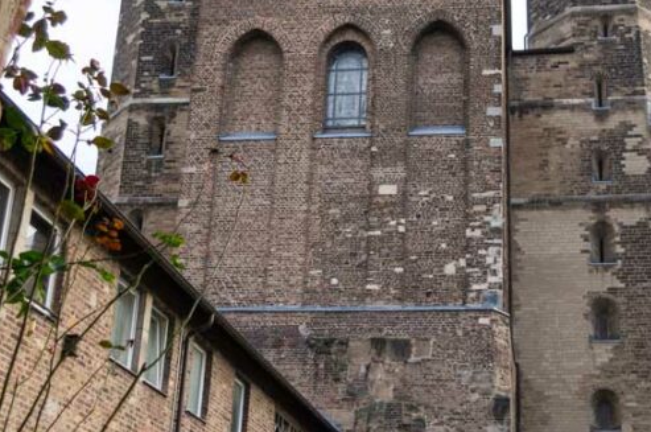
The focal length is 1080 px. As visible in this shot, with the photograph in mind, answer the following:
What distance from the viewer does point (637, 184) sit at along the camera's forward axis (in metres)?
24.5

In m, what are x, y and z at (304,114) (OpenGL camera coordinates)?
(-0.45, 2.22, -23.86)

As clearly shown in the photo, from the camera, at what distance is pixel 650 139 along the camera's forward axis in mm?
24846

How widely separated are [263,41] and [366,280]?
6551mm

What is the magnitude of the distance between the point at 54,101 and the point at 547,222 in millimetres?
22010

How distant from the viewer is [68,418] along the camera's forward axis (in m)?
10.7

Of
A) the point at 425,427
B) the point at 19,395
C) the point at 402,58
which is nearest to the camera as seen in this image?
the point at 19,395

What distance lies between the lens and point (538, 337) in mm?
23542

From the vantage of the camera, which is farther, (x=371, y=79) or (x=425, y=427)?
(x=371, y=79)

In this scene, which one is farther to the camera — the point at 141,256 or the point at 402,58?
the point at 402,58

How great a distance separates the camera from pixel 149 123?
25706 millimetres

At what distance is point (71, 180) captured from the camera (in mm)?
3676

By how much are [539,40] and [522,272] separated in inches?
264

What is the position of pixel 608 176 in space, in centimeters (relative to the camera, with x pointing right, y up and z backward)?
(660, 93, -2487)

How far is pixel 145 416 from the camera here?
12.8 metres

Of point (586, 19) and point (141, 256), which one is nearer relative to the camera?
point (141, 256)

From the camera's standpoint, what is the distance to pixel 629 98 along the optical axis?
83.6ft

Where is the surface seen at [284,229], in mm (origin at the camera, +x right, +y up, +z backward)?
(-842, -279, -22824)

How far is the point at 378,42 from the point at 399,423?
8674 mm

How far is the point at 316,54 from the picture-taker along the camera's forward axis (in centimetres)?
2436

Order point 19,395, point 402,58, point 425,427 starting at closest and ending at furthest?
point 19,395 → point 425,427 → point 402,58

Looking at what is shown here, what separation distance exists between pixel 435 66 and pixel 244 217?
17.6ft

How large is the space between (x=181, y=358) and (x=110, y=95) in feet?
34.3
